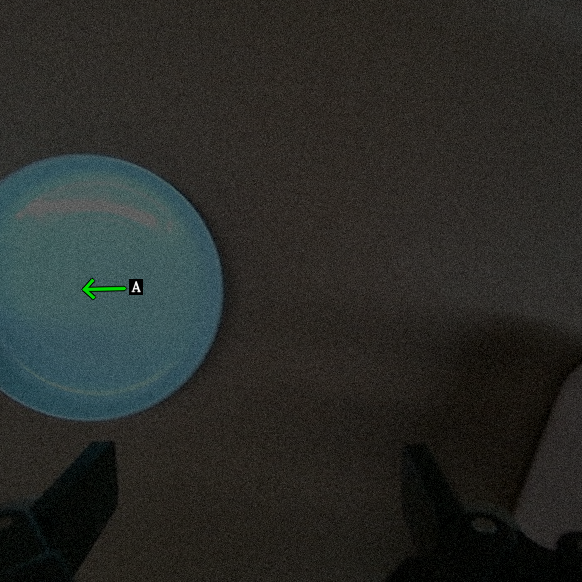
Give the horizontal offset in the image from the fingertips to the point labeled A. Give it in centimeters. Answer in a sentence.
The lateral shift required before the jaws line up with the point labeled A is 13.7 cm to the left.

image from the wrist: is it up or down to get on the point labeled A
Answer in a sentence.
In the gripper's camera frame, the direction toward the point labeled A is up.

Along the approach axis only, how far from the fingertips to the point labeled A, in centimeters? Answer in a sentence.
Moving straight along its axis, the tool tip reaches the level of the point labeled A after 18.8 cm.

